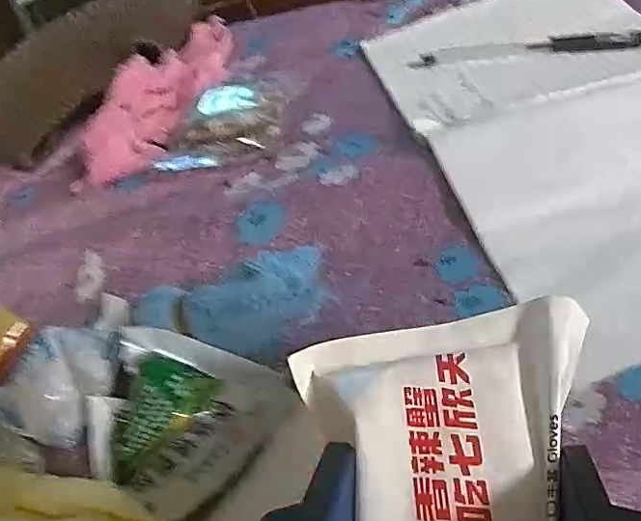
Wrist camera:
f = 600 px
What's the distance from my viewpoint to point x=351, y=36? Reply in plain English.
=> 42.0 centimetres, roughly.
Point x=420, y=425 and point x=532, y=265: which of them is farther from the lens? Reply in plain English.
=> I think point x=532, y=265.
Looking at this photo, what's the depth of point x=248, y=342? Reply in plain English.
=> 19.3 centimetres or so.
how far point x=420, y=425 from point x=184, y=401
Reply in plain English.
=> The distance is about 10.0 centimetres.
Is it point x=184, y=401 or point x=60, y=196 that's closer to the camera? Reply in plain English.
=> Point x=184, y=401 is in front.
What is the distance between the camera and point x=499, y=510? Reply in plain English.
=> It's about 9.8 centimetres away.
